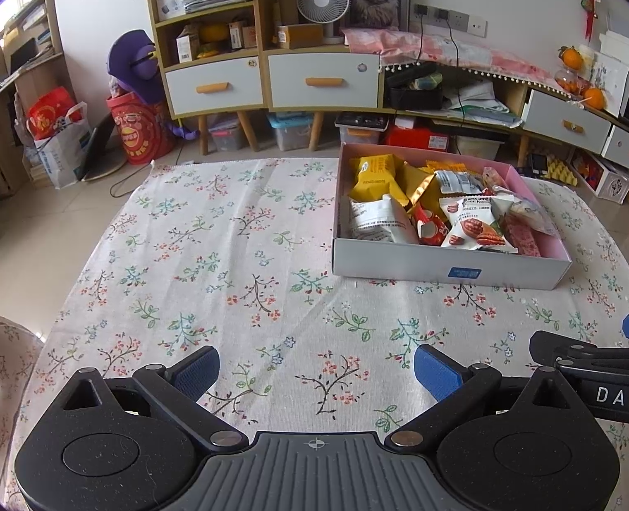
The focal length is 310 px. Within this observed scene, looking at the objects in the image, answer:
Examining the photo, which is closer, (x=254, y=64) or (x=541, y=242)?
(x=541, y=242)

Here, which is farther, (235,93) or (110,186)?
(110,186)

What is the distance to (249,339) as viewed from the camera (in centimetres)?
25.3

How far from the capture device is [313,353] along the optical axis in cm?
24.1

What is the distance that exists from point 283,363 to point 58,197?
5.284 feet

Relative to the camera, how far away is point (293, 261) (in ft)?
1.035

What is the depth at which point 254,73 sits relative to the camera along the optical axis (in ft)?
2.987

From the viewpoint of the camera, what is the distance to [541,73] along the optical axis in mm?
778

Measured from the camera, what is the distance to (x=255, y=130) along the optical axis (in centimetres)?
115.1

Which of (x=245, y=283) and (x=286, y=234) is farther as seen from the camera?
(x=286, y=234)

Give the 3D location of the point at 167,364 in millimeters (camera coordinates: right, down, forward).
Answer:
(-129, 93, 235)

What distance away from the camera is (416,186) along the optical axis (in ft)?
1.024

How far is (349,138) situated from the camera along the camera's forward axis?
1104 mm

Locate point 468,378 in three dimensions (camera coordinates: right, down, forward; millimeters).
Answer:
(52, 41, 89)

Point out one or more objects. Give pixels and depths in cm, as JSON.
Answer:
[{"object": "red bucket", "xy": [140, 128], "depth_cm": 109.3}, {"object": "pink bar", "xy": [523, 238], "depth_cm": 28.3}, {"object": "yellow packet", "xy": [374, 174], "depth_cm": 33.2}, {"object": "white cardboard box", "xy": [399, 261], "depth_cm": 26.5}, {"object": "white pecan packet", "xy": [474, 226], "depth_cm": 24.6}, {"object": "table", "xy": [192, 245], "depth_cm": 34.0}]

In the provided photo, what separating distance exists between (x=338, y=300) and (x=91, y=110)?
1.714 metres

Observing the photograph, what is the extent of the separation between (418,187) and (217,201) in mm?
254

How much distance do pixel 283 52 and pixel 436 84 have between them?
50.8 cm
